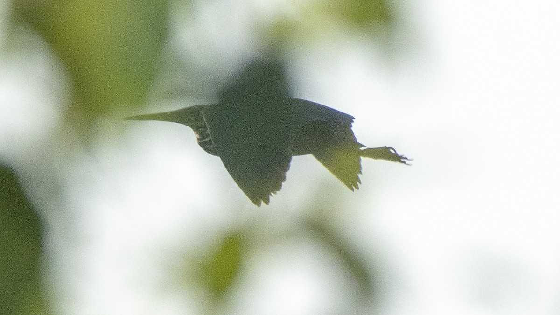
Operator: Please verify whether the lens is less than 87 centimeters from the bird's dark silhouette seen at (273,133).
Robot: Nope
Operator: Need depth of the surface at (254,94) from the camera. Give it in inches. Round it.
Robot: Maybe 58 inches.
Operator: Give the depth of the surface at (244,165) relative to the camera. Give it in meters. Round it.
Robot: Somewhere near 1.46 meters.
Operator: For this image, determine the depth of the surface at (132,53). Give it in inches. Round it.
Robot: Maybe 49 inches.
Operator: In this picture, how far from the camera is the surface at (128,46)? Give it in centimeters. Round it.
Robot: It's roughly 124 centimeters from the lens.
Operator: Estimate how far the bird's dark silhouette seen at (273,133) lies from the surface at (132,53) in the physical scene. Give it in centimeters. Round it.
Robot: That's roughly 30 centimeters.
